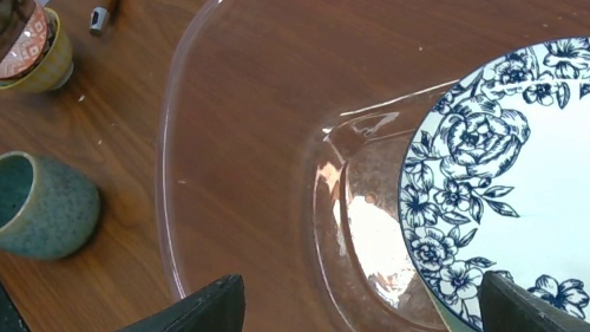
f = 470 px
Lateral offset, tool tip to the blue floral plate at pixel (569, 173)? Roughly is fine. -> 5 inches right
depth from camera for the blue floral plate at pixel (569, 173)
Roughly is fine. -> About 12 inches
